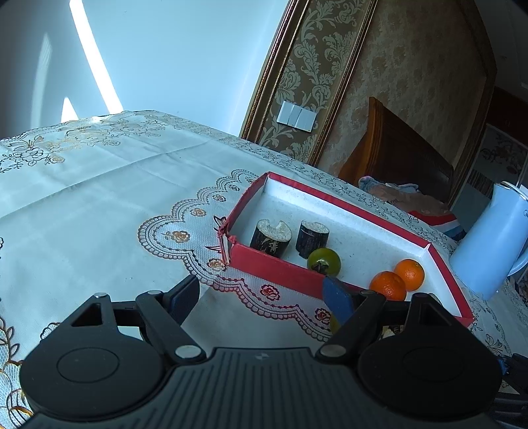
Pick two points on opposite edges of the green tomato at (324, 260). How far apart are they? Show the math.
True size ~ 3.2 cm
Edges: (309, 255), (340, 267)
Size in pixels = sqrt((340 - 309)**2 + (267 - 255)**2) = 33 px
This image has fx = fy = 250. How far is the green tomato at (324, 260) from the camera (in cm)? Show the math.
Depth = focal length * true size / size in pixels = 250 * 3.2 / 33 = 24.2 cm
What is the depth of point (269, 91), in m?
0.805
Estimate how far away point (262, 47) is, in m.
0.719
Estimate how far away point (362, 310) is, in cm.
8.3
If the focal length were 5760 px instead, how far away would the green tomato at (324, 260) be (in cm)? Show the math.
Depth = focal length * true size / size in pixels = 5760 * 3.2 / 33 = 558.5 cm
